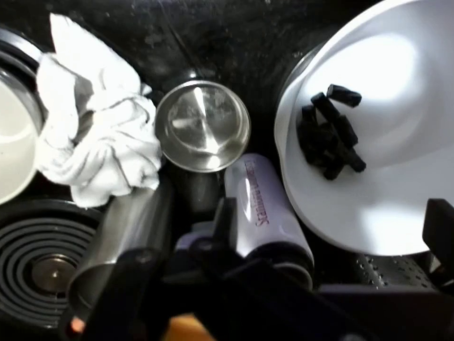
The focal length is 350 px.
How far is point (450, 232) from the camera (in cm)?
13.6
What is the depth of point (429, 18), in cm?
34.8
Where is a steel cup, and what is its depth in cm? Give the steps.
Pixel: (203, 126)
Edge pixels: (156, 121), (250, 132)
Apparent span = √((250 - 156)² + (132 - 121)²) = 95 px
True span ≈ 10.7 cm
Depth = focal length · true span / apparent span = 350 · 10.7 / 95 = 39.4 cm
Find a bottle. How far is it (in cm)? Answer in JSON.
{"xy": [266, 204], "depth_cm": 33.4}
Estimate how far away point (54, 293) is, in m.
0.50
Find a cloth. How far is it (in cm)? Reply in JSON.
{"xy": [101, 128], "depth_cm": 34.2}
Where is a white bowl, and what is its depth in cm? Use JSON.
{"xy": [414, 142], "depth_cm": 45.4}
